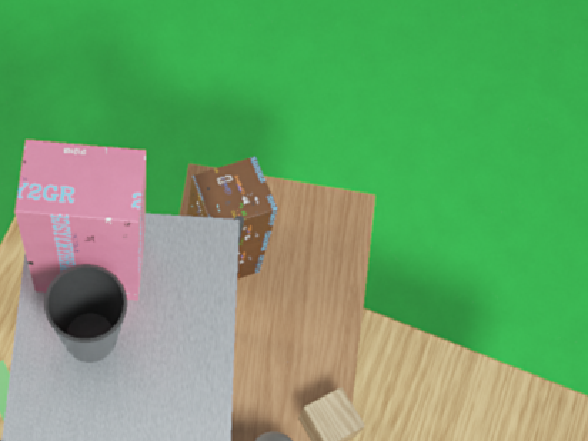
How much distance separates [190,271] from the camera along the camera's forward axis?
98.7 cm

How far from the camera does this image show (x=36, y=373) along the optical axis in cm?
92.7

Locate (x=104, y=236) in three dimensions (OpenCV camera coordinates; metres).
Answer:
(-0.149, 0.012, 0.836)

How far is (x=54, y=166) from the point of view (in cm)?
81.9

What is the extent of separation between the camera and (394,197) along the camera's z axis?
211.5 cm

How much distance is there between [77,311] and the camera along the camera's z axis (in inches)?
37.07

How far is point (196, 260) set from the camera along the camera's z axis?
3.255 feet

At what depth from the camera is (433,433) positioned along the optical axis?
1.29 m

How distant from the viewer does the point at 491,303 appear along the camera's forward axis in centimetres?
205.0

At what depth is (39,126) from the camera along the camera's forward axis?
2.08m

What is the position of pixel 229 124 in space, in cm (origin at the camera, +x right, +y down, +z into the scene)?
(-13.0, -19.0, 213.3)

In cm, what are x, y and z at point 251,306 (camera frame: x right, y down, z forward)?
(-5.2, 10.6, 132.8)
